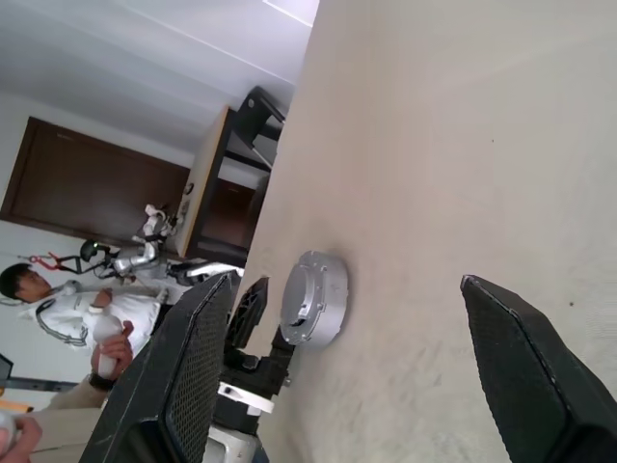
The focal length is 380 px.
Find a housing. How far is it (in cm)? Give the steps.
Location: (314, 297)
Opposite edges: (307, 347), (323, 252)
Apparent size = sqrt((323 - 307)^2 + (347 - 252)^2) = 96 px
True size ≈ 8.8 cm
Distance = focal length * true size / apparent size = 380 * 8.8 / 96 = 34.8 cm
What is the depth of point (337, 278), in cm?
33.7
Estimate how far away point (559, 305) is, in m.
0.175
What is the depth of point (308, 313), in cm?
33.7
